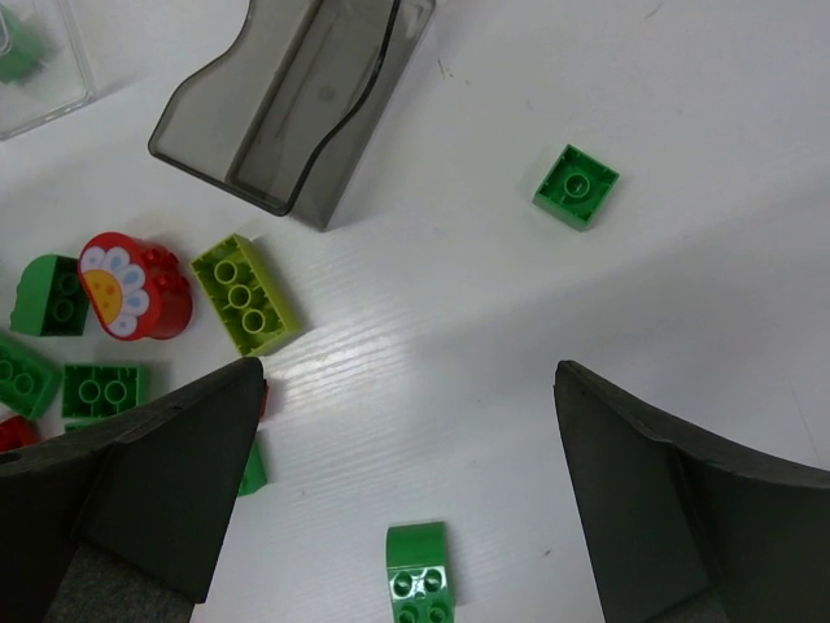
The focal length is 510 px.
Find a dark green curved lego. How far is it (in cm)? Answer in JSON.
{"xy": [53, 304], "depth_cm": 28.9}
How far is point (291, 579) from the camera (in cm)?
29.2
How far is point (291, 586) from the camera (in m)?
0.291
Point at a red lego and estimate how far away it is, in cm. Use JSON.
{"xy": [136, 288], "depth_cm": 27.5}
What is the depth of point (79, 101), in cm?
31.8
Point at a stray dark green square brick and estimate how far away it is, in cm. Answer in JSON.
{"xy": [577, 184], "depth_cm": 27.3}
